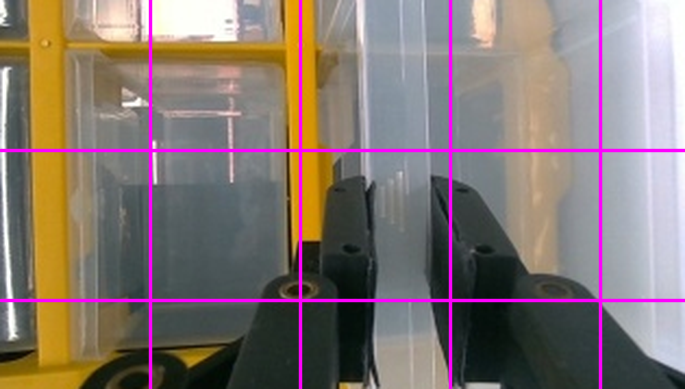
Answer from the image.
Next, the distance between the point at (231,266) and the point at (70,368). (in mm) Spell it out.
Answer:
Sixty-eight millimetres
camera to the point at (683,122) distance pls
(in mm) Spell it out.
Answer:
One hundred forty-six millimetres
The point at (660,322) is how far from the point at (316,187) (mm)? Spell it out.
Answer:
One hundred thirty-two millimetres
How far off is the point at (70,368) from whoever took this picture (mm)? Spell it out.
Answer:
One hundred seventy-four millimetres
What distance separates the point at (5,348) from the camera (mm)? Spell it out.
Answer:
One hundred eighty-four millimetres
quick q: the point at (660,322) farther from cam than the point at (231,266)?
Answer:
No
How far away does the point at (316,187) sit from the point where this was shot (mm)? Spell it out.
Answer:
One hundred ninety-one millimetres
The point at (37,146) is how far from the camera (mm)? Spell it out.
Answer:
One hundred seventy-four millimetres
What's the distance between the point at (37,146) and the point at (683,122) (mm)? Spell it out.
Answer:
Two hundred twenty-two millimetres
